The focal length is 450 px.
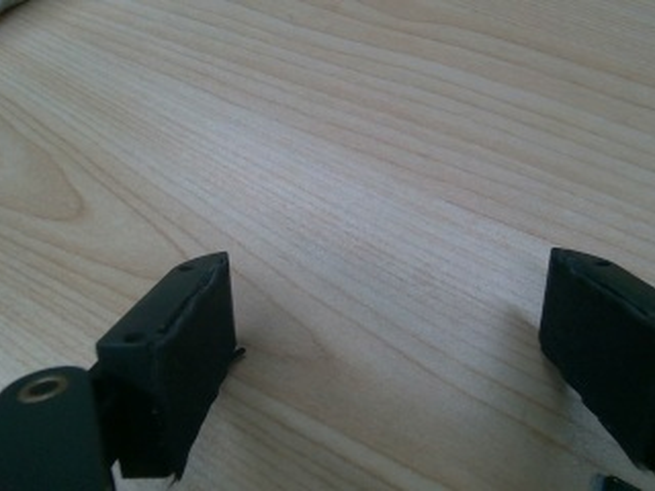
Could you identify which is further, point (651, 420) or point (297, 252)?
point (297, 252)

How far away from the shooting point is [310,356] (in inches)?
4.08

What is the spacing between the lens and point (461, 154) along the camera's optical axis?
0.131 meters

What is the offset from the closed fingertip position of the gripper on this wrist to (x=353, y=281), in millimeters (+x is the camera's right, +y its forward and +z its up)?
(-8, 1, -3)

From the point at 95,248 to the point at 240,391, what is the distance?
56mm

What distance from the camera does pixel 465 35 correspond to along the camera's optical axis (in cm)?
15.9

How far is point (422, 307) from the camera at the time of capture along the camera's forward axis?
108 millimetres

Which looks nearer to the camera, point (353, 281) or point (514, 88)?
point (353, 281)

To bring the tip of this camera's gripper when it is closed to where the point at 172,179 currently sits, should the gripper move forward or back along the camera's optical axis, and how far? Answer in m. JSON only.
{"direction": "forward", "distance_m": 0.020}

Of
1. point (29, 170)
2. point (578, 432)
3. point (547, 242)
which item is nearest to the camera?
point (578, 432)

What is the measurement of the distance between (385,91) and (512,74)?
0.044m

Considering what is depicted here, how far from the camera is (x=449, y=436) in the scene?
9.3cm

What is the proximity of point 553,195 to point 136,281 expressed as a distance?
11.5 centimetres

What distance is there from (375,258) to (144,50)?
11.6 cm

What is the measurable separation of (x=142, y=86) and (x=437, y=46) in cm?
10.3

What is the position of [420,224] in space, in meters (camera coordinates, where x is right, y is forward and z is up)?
(0.025, 0.120, 0.006)

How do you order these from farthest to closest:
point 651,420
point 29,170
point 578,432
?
point 29,170, point 578,432, point 651,420

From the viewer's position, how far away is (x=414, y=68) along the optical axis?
15.1 centimetres

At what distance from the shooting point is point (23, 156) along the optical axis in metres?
0.138

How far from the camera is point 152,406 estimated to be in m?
0.062

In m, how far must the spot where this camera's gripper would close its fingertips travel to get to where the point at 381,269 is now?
0.002

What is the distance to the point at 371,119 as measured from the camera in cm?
14.0

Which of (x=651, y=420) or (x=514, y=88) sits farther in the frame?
(x=514, y=88)

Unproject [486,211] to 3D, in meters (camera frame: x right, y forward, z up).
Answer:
(0.044, 0.121, 0.009)

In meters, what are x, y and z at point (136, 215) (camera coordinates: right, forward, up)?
(-0.052, 0.125, 0.008)

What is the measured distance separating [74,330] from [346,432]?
0.069m

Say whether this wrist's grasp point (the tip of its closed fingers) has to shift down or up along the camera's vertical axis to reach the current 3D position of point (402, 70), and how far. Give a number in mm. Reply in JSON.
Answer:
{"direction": "up", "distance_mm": 66}
